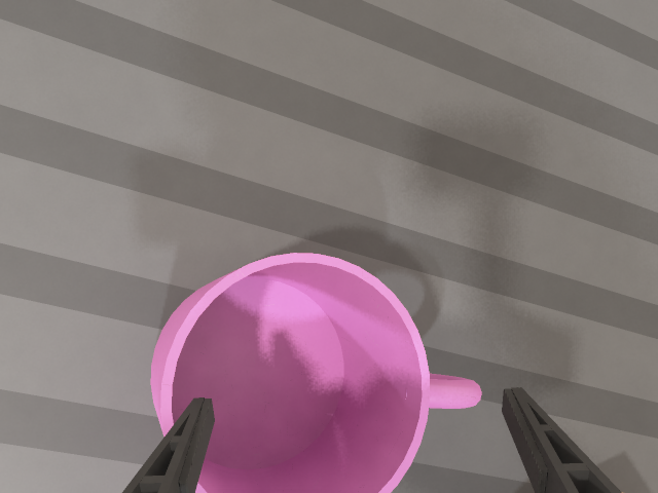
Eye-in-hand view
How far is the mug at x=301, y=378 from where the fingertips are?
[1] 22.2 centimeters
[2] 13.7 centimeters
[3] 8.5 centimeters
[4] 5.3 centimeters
[3] 8.5 centimeters

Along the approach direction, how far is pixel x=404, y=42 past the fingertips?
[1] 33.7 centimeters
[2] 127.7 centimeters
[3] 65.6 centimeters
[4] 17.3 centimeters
[4] 17.3 centimeters

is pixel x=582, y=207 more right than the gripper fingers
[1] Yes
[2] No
[1] Yes

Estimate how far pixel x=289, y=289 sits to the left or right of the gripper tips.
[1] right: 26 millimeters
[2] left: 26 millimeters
[2] left: 26 millimeters

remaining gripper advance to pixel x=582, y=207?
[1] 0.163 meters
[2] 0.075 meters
[1] 0.163 meters

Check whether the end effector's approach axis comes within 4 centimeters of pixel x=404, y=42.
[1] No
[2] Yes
[1] No

